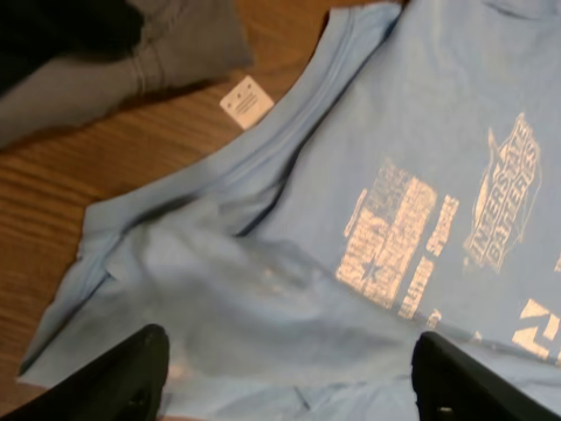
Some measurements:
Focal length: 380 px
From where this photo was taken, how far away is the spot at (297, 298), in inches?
9.4
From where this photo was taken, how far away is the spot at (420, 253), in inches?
10.4
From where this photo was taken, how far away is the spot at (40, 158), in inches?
8.0
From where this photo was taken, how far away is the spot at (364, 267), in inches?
9.9
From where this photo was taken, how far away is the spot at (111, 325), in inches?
8.2
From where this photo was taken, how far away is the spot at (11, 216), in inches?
7.8
